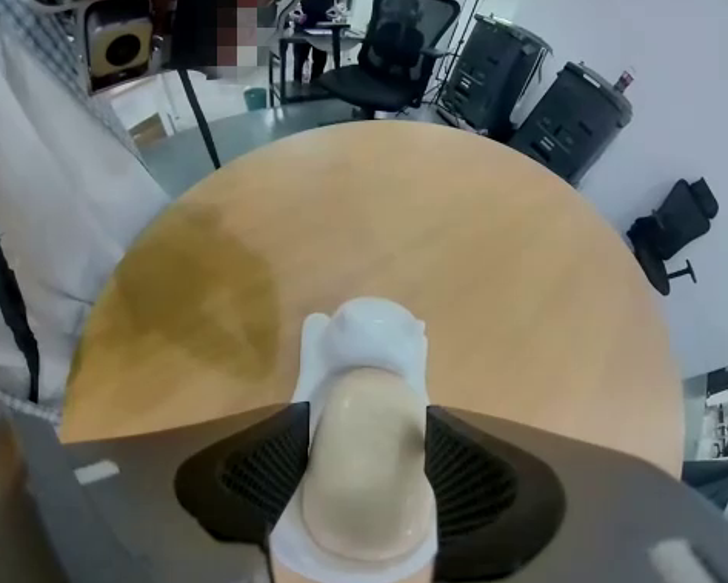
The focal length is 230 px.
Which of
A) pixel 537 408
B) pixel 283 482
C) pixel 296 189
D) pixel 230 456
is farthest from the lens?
pixel 296 189

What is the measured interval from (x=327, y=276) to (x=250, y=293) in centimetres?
5.7

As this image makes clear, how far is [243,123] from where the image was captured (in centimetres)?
111.4

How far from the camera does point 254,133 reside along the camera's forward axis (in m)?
1.077

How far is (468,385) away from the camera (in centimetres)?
14.7

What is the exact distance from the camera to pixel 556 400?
5.78 inches

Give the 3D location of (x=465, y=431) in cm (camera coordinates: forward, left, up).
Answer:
(6.5, -3.3, -4.6)

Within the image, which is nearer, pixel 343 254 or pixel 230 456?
pixel 230 456

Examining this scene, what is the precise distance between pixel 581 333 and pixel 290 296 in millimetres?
267

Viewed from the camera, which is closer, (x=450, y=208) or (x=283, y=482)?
(x=283, y=482)

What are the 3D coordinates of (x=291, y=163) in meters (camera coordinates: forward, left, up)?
(0.212, 0.073, 0.128)

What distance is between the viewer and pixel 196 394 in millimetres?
127

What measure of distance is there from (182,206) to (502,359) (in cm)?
30.9

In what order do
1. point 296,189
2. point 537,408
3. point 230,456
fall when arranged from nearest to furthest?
1. point 230,456
2. point 537,408
3. point 296,189

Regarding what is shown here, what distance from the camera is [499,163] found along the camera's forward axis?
26.2cm

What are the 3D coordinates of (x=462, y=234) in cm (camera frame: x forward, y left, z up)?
(20.0, -9.0, 5.3)

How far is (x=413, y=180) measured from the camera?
221 mm

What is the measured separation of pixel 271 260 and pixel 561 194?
38.4 centimetres

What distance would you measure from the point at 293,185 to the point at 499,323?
0.709 ft

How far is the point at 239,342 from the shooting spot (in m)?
0.143

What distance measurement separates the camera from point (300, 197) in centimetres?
19.5

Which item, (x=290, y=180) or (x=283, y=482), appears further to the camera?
(x=290, y=180)

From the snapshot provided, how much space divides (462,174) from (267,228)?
8.51 inches
